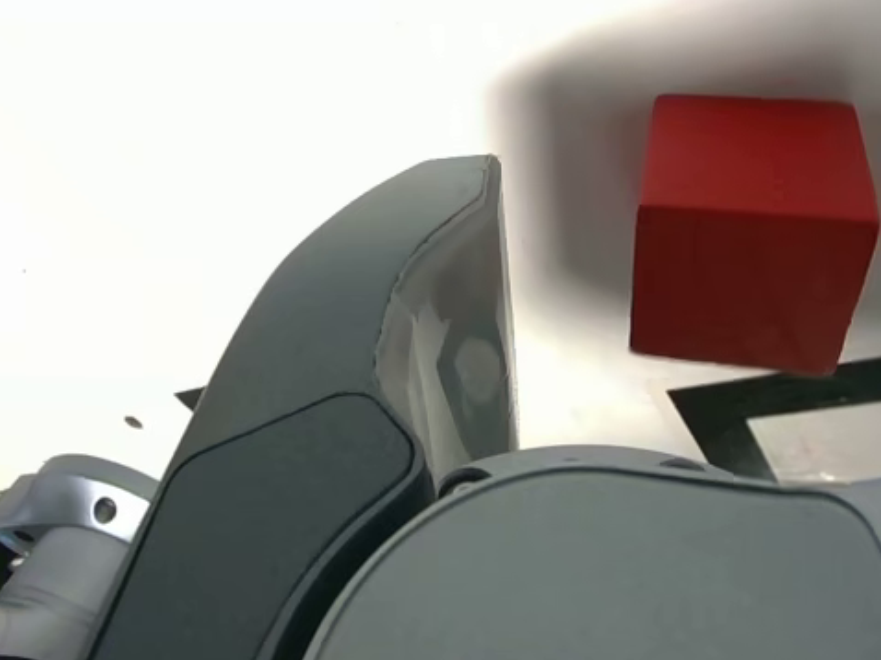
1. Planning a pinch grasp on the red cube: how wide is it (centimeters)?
3.9
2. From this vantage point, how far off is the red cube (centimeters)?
12.2
